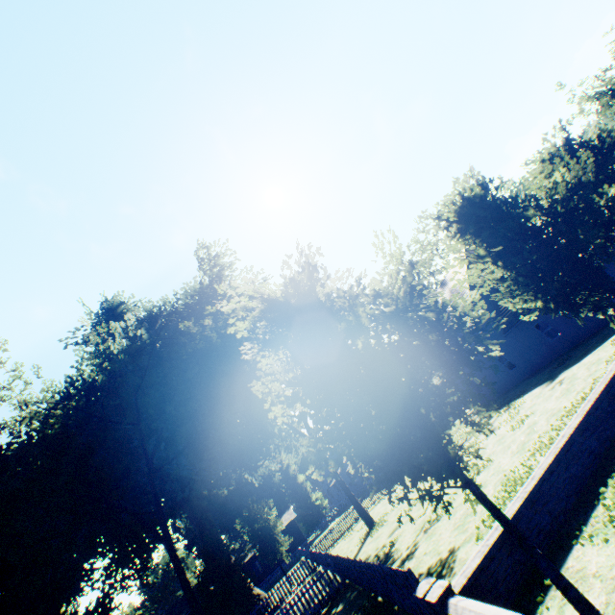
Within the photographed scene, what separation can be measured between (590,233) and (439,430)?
6.68m

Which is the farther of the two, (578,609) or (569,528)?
(569,528)

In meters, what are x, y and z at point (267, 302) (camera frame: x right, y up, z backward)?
(-0.86, 0.11, -6.61)

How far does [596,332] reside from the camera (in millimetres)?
19297

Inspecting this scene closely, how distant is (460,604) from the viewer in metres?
5.08

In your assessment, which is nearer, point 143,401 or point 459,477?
point 459,477

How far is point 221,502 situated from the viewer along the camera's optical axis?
2210 inches

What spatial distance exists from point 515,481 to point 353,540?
1870cm

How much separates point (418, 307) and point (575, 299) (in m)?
6.24

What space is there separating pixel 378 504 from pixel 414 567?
69.7ft

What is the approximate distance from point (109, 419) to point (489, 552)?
59.7 ft

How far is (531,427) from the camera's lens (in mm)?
13352

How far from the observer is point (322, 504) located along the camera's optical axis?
57531mm

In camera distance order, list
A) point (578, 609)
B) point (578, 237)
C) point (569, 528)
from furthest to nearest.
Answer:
point (578, 237) → point (569, 528) → point (578, 609)

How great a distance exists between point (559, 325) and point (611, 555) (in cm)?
2054

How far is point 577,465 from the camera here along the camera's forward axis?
7.16m

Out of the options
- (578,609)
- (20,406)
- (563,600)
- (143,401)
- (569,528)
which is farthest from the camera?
(143,401)

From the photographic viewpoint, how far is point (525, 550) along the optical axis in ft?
15.0

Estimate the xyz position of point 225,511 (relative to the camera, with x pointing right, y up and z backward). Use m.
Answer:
(-14.84, -36.88, -55.53)

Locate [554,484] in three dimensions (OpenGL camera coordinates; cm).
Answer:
(553, -396, -687)

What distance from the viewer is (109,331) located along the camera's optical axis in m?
35.8

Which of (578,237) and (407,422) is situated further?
(578,237)

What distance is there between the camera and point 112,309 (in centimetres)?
3369
